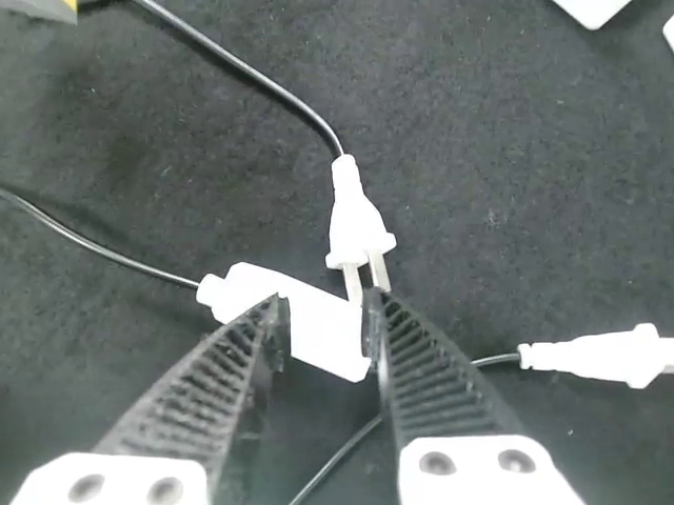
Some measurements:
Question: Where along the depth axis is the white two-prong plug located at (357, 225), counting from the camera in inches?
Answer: Approx. 6.3 in.

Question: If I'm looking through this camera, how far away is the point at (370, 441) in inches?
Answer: Approx. 6.2 in.

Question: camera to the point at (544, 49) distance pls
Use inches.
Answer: Approx. 7.2 in.

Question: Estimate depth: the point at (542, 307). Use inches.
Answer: Approx. 6.4 in.

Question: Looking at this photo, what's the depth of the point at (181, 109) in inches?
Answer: Approx. 7.2 in.

